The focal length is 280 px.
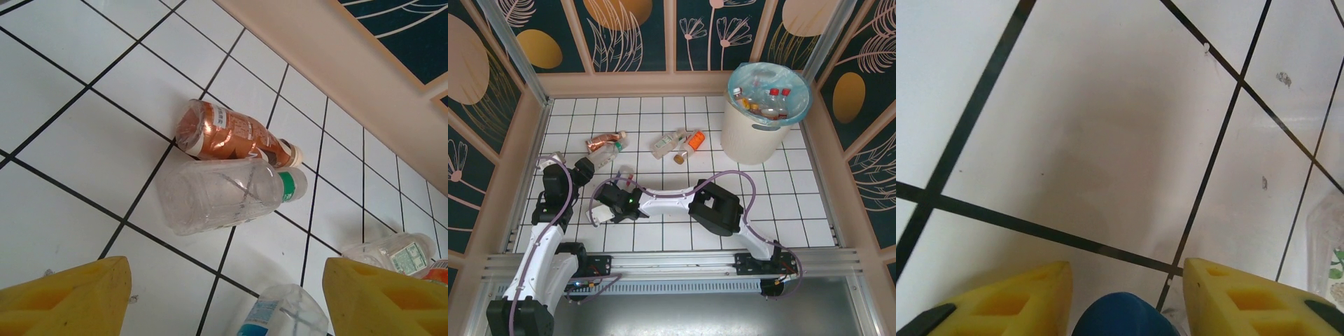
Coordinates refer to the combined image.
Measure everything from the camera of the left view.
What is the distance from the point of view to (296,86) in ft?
1.58

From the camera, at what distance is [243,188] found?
0.800 feet

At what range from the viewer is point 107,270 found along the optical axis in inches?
3.09

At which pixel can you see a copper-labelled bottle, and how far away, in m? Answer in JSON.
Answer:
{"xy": [230, 137], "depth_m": 0.264}

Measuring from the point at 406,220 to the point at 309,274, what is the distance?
28.0cm

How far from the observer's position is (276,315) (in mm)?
209

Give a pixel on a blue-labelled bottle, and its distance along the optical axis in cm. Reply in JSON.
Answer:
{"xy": [287, 318], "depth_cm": 20.8}

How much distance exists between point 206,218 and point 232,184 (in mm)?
41

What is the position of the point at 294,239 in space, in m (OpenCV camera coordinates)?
(0.085, 0.082, 0.327)

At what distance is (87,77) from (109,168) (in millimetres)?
103

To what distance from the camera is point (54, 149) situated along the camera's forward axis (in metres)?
0.23

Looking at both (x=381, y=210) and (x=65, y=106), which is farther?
(x=381, y=210)

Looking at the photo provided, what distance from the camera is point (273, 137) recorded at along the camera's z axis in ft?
1.03

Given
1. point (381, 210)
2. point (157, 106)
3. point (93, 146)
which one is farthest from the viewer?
point (381, 210)

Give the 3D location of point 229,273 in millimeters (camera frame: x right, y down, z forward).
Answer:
(7, 100, 265)

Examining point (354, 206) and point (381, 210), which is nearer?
point (354, 206)

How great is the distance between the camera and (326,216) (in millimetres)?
375

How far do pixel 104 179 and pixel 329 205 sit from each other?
29.5 cm

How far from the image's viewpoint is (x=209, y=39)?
413mm
